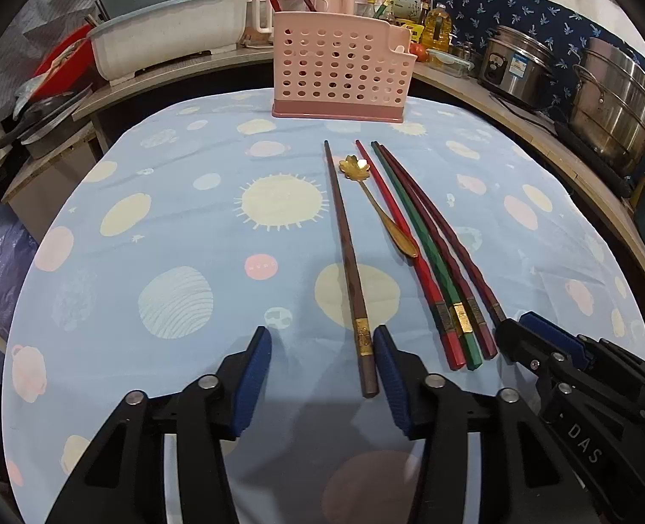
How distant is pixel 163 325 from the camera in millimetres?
121

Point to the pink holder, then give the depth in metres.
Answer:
(341,71), 0.258 metres

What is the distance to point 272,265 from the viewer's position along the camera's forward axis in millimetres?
152

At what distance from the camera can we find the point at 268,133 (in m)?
0.26

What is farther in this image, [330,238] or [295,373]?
[330,238]

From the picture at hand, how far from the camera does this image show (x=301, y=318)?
0.434 ft

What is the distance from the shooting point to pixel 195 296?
0.440 ft

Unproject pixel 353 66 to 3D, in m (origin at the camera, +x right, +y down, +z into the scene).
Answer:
(0.038, -0.239, 0.255)

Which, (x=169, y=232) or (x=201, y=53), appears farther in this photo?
(x=201, y=53)

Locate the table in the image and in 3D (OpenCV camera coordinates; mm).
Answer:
(106,284), at (-144, 15, 131)

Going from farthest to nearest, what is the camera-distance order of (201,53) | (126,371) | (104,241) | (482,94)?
(482,94), (201,53), (104,241), (126,371)

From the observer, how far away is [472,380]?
113 mm

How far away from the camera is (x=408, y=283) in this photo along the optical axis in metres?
0.15

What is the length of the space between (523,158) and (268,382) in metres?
0.48

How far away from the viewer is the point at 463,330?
0.416ft

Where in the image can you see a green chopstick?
[435, 257]

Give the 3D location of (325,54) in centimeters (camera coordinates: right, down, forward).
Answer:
(0.4, -24.5, 23.8)

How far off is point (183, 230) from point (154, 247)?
0.079 ft

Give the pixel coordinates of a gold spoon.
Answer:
(398, 236)

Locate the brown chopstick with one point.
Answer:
(348, 267)

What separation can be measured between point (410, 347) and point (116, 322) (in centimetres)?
16.8

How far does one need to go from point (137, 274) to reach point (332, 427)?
0.14 metres
